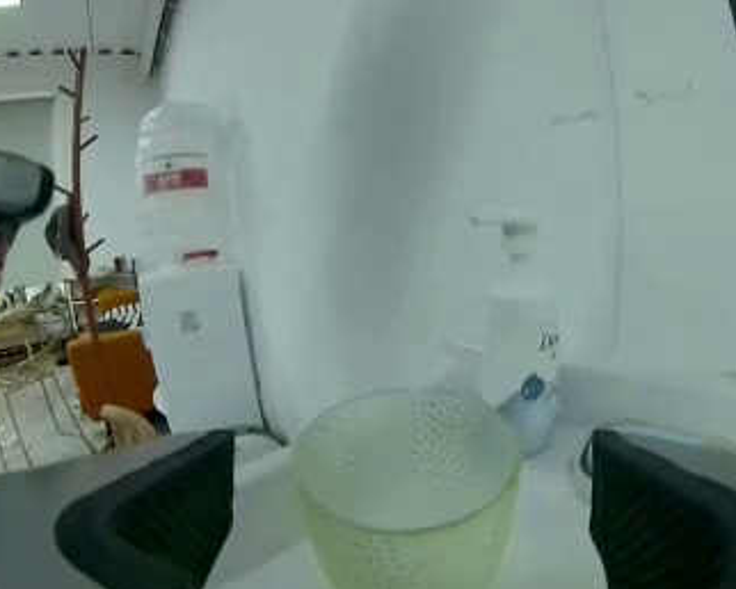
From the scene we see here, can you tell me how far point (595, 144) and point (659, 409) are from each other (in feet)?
0.681

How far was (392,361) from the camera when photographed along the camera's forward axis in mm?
475

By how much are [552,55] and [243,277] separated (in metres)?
0.936

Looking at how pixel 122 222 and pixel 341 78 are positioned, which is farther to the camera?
pixel 122 222

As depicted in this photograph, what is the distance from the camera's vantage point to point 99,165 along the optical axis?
2719 millimetres

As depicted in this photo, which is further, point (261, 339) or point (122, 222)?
point (122, 222)

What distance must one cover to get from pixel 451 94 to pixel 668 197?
22.8 cm

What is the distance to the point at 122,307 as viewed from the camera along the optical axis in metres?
2.403

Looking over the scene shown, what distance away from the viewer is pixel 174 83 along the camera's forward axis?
184.5 centimetres

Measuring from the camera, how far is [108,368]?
1386 millimetres

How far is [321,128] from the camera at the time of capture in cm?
52.2

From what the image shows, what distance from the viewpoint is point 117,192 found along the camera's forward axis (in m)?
2.836

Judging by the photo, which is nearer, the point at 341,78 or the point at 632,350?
the point at 632,350

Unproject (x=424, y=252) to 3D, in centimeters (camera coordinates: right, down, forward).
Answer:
(6.3, -4.8, 38.6)

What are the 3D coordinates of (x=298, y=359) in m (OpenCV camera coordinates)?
(-0.153, 0.143, 0.754)

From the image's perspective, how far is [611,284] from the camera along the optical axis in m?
0.228

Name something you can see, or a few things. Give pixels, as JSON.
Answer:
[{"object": "cup", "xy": [405, 521]}]

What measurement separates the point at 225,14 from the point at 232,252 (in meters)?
0.797
